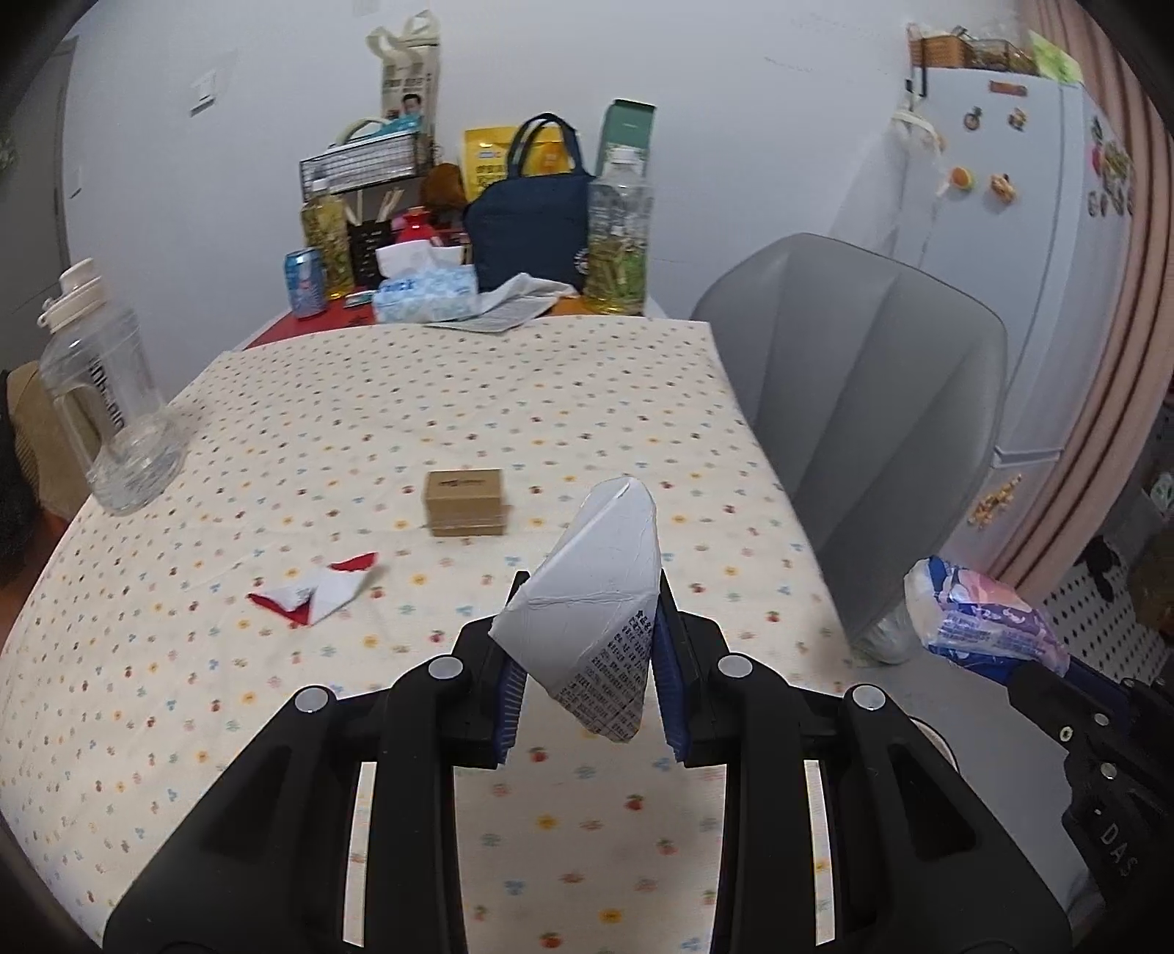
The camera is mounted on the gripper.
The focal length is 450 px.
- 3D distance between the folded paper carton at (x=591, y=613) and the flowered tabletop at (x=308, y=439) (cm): 35.0
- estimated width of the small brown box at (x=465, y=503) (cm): 4.8
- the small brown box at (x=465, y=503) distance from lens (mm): 249
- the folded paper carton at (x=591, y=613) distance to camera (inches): 3.6
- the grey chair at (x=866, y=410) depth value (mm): 500
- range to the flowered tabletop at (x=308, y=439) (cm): 33.8
